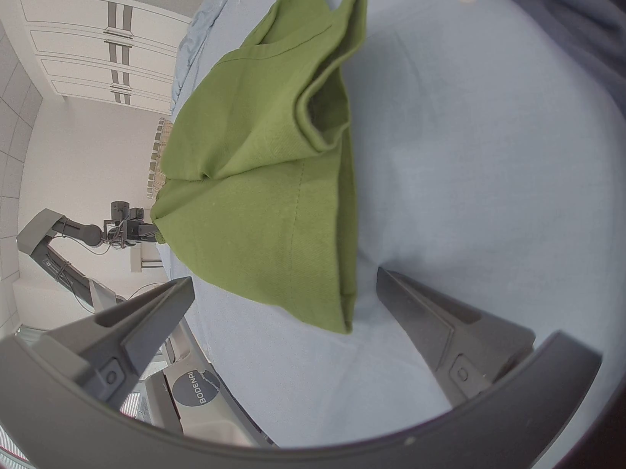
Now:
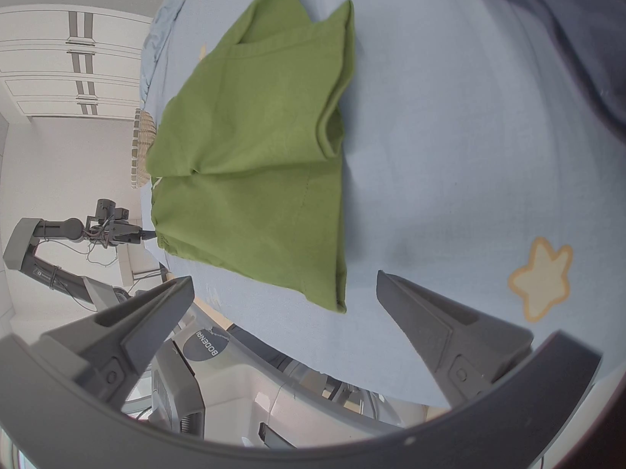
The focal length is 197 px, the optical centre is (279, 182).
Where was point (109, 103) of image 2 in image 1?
[142, 95]
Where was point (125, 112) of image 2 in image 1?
[157, 106]
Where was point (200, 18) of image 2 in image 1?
[232, 33]
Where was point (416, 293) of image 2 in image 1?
on the gripper
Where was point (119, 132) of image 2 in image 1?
[149, 123]
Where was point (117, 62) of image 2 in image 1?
[153, 58]
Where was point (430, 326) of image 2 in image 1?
on the gripper
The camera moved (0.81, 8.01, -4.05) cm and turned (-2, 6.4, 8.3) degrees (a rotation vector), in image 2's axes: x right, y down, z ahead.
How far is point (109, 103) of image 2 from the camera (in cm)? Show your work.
Same point in image 1: (142, 95)
Lens distortion: too large to triangulate
Depth by eye ~ 161.6 cm
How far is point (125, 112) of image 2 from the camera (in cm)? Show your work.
Same point in image 1: (157, 106)
Lens distortion: too large to triangulate
Depth by eye ~ 187.2 cm
